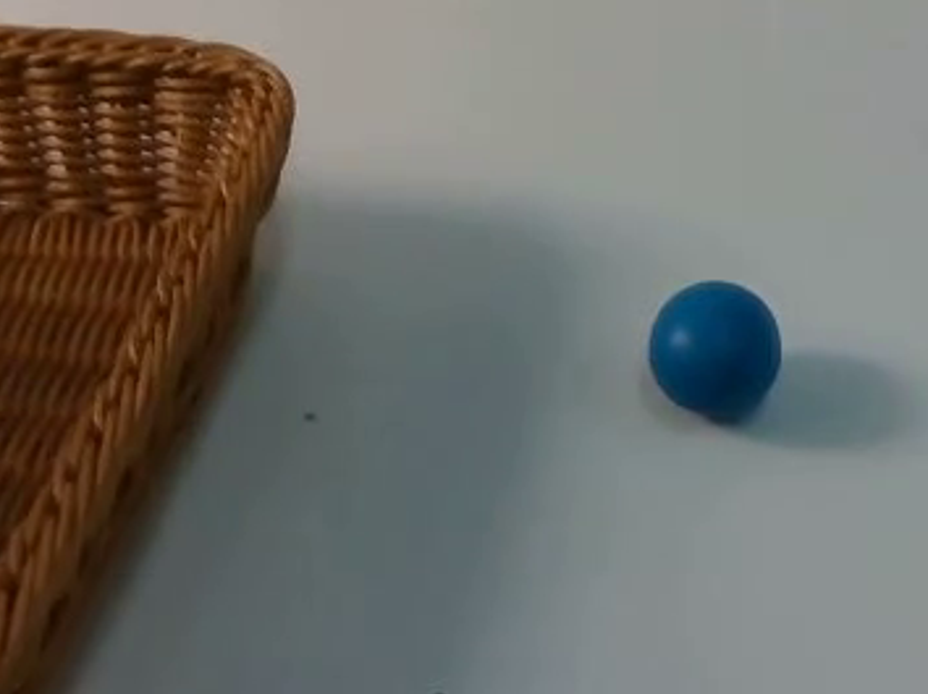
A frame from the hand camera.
Is the ball too broad to fit between fingers with a 0.8 in opening?
Answer:
Yep.
Without touching the camera, which way should the ball be moved sideways so that it's centred horizontally in the frame?
Answer:
Left.
